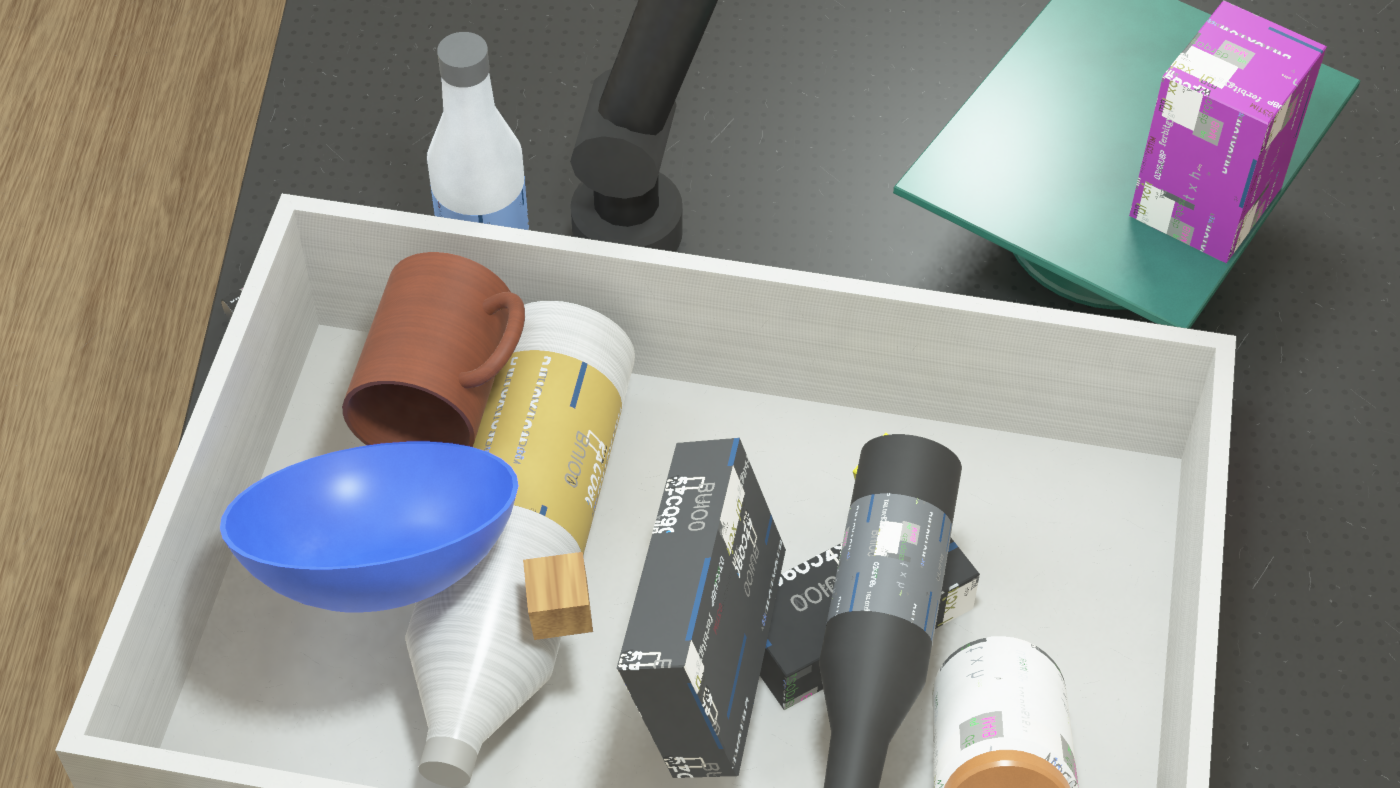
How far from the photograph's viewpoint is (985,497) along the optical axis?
4.621 ft

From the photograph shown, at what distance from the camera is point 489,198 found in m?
1.390

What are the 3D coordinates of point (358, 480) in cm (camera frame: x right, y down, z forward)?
(-20.4, 5.2, 132.1)

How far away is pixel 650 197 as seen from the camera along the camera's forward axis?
4.884 ft

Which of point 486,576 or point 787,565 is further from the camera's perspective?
point 787,565

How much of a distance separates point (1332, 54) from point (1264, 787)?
0.618 metres

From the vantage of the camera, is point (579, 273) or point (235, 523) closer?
point (235, 523)

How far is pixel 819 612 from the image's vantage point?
1.309 metres

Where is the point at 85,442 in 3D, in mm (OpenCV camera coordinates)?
(-650, 51, 2341)

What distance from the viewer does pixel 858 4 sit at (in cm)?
168.0

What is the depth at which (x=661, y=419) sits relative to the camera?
1444mm

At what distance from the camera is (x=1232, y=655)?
4.409ft

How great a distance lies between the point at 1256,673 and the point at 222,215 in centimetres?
153.0

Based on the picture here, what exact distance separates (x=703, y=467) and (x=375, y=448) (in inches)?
8.13

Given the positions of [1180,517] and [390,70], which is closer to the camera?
[1180,517]

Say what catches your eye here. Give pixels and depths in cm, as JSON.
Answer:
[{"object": "box", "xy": [1225, 130], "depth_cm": 132.1}, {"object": "mug", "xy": [434, 350], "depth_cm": 130.9}]

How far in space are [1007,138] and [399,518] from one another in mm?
476

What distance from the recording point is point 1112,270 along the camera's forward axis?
1.396 m
